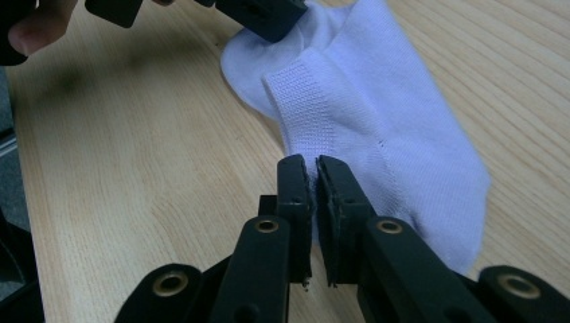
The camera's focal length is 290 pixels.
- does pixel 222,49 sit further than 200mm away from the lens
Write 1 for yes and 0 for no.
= 0
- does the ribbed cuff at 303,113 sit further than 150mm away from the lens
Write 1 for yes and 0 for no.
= 0
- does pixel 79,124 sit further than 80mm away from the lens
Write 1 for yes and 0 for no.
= 1
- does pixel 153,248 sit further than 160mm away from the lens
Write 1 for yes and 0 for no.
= 0
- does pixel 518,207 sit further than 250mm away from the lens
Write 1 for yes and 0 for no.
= 0
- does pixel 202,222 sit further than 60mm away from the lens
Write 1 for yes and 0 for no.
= 1
